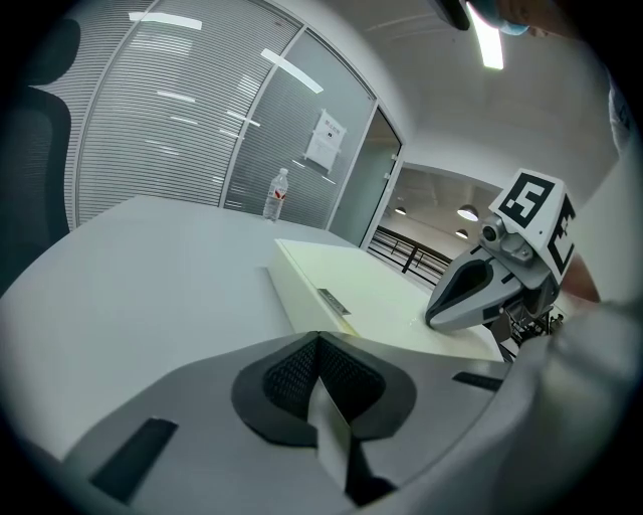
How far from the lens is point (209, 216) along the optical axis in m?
0.394

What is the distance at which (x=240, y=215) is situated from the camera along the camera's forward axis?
0.543 m

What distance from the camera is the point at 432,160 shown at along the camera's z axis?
165.5 centimetres

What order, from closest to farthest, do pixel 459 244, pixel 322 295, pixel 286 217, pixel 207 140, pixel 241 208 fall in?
pixel 322 295 < pixel 207 140 < pixel 241 208 < pixel 286 217 < pixel 459 244

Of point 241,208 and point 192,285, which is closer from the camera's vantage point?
point 192,285

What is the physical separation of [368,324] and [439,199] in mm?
5644

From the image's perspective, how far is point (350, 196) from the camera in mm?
2362

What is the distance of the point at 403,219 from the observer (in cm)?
486.7

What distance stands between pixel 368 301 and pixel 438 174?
8.724 ft

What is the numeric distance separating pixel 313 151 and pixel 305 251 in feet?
4.224

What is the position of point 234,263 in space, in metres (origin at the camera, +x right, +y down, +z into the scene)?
(-0.141, 0.008, 0.232)

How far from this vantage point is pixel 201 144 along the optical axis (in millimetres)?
646

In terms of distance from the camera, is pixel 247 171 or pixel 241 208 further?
pixel 241 208

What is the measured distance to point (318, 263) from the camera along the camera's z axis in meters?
0.205

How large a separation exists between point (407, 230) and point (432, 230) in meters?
0.852

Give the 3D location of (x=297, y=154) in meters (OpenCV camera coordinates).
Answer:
(-0.174, -0.840, 1.079)

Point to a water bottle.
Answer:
(273, 194)

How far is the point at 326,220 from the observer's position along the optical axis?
161.4cm
